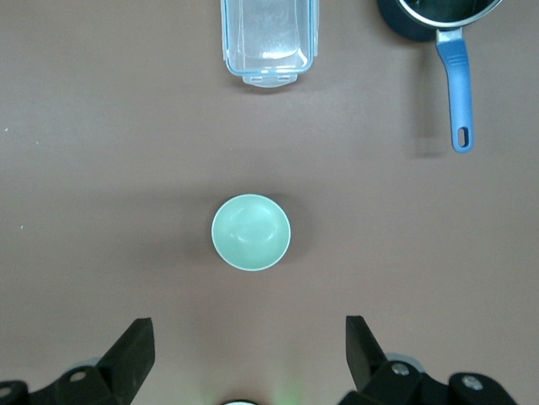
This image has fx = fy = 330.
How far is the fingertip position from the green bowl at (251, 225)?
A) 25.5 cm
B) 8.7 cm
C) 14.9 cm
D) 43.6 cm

D

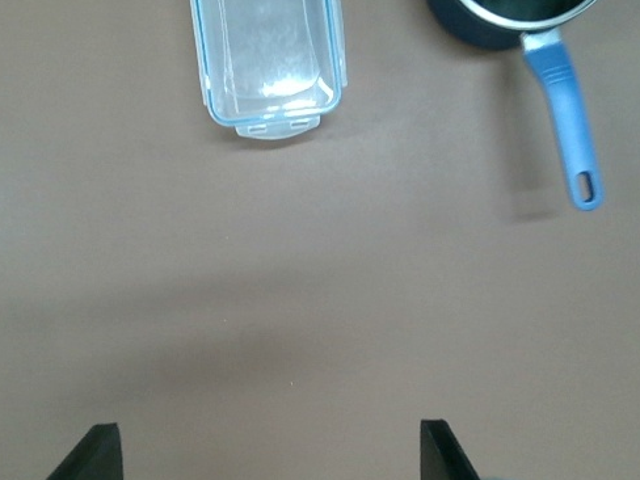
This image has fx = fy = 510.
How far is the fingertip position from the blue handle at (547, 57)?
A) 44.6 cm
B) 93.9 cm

A

